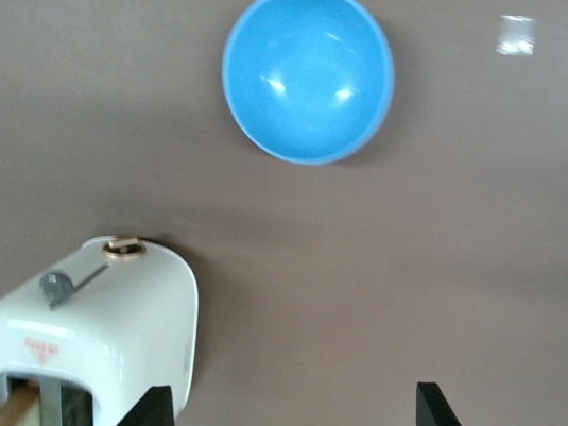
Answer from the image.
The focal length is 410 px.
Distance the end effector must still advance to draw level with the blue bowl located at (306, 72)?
22.4 centimeters in the pointing direction.
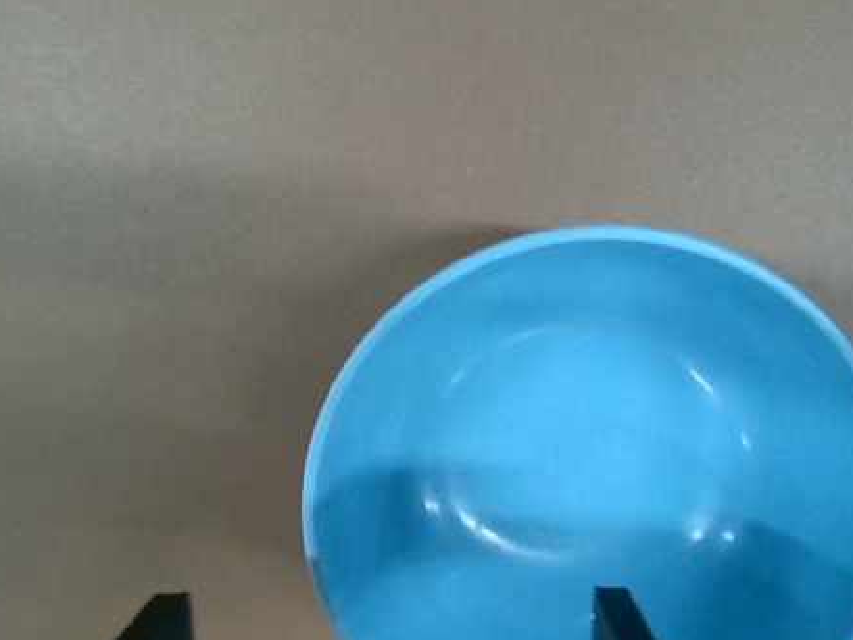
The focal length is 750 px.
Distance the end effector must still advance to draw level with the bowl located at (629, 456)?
4.9 centimeters in the pointing direction.
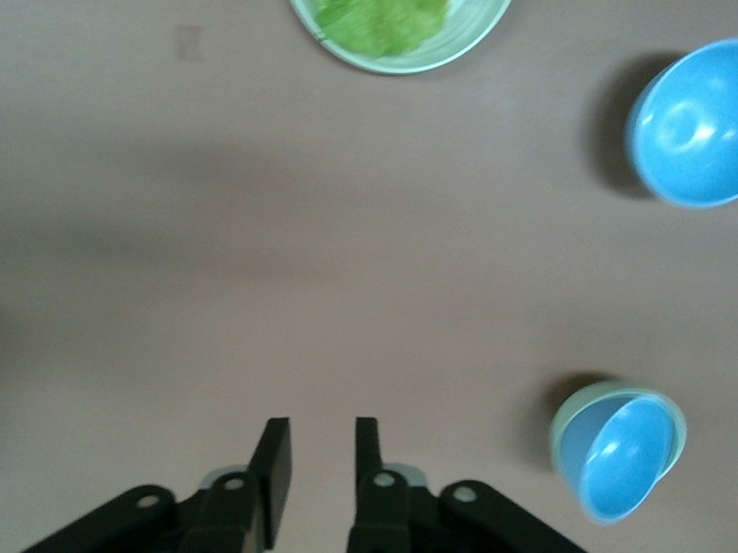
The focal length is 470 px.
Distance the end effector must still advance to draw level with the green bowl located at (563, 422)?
31.0 centimeters in the pointing direction.
